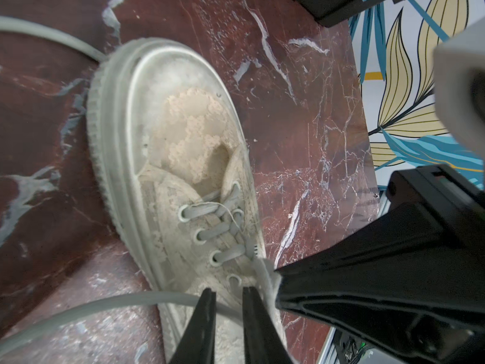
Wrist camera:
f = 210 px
Question: lateral offset of the shoe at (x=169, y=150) from the end effector's fingertips. Answer in cm. A rough figure will do.
Answer: From here, 3 cm left.

Question: Estimate how much forward motion is left before the fingertips come level with the shoe. Answer in cm. A rough figure will do.
Answer: Around 5 cm to go.

Question: For the shoe, give the up-or-down offset from the gripper's boresight in the wrist image. Answer in cm. A rough figure will do.
Answer: Moving 5 cm up aligns it.

